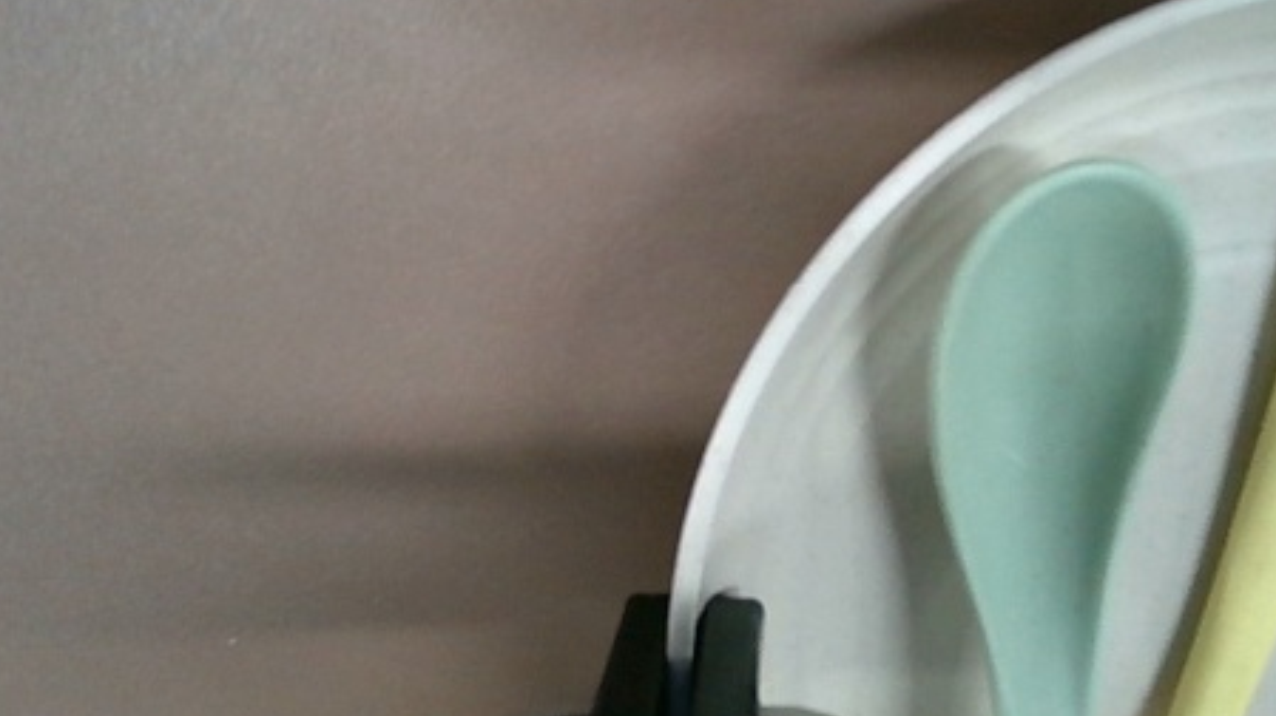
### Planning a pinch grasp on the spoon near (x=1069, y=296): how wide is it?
3.3 cm

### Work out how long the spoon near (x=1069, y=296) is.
8.7 cm

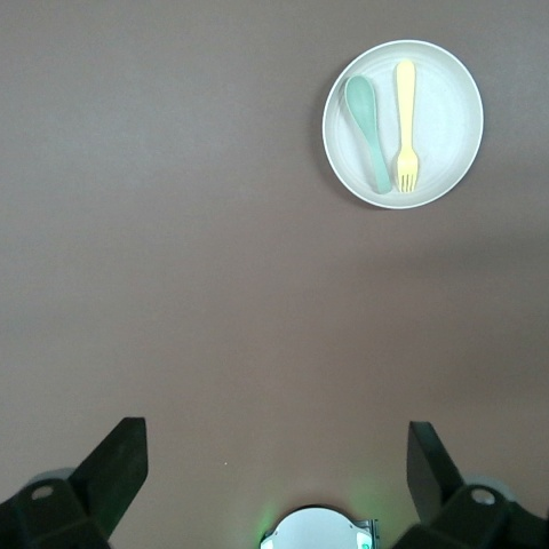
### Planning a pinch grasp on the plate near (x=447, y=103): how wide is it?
20.5 cm

